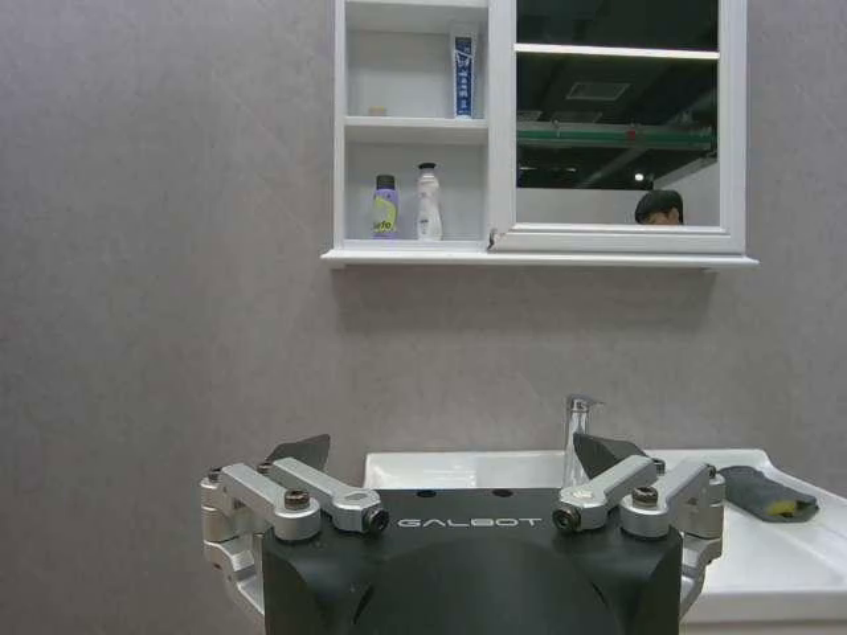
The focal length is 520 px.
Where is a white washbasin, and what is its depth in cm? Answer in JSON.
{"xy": [801, 585], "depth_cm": 58.6}
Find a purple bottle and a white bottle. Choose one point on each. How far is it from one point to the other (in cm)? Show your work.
Purple bottle: pixel (387, 201), depth ≈ 93.7 cm
White bottle: pixel (430, 230), depth ≈ 95.1 cm
Difference across the image ≈ 9.4 cm
Depth difference = 95.1 - 93.7 = 1.4 cm
Distance = √(difference across the image² + depth difference²) = √(9.4² + 1.4²) = 9.5 cm
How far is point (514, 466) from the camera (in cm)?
101.4
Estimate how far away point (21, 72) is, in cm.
100.0
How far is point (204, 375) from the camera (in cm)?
101.5
